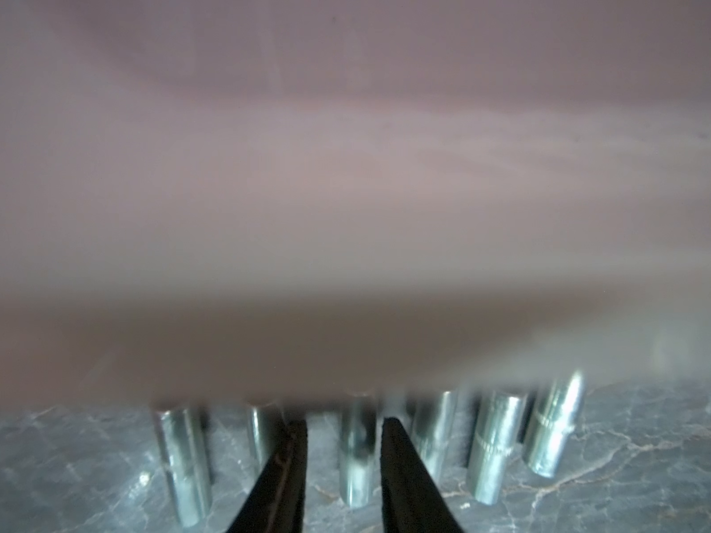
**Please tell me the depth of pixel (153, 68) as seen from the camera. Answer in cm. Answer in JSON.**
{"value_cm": 5.9}

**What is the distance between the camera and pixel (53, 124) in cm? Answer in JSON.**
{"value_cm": 6.4}

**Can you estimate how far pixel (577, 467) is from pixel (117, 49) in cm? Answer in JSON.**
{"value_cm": 19.2}

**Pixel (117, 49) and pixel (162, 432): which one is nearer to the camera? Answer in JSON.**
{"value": "pixel (117, 49)"}

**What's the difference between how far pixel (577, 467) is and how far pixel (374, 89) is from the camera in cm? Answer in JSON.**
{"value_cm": 5.9}

